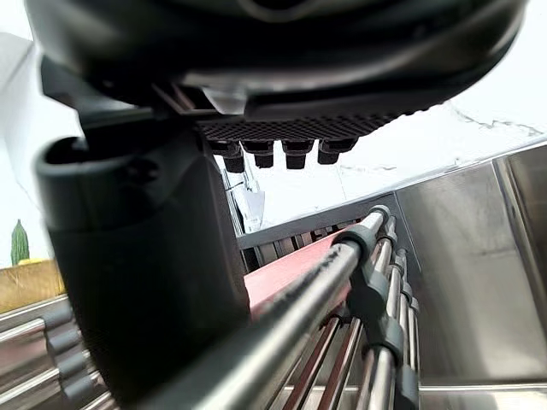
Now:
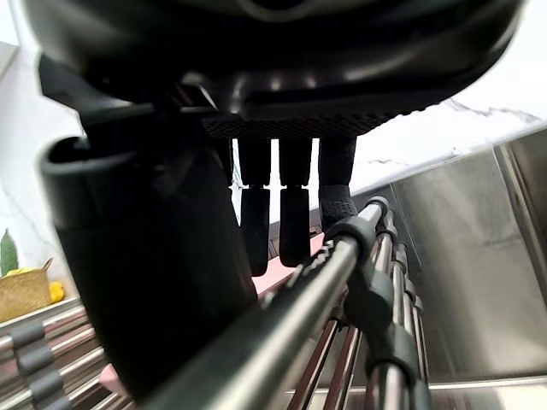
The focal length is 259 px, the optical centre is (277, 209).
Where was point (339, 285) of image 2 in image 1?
on the gripper
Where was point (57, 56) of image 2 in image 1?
on the gripper
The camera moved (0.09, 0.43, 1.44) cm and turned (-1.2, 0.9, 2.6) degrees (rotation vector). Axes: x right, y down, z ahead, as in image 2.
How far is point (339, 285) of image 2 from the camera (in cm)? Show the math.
Match in image 1: it moves with the camera, so can't triangulate
Estimated depth: about 7.0 cm
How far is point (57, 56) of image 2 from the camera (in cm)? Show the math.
Match in image 1: it moves with the camera, so can't triangulate
Estimated depth: about 4.7 cm
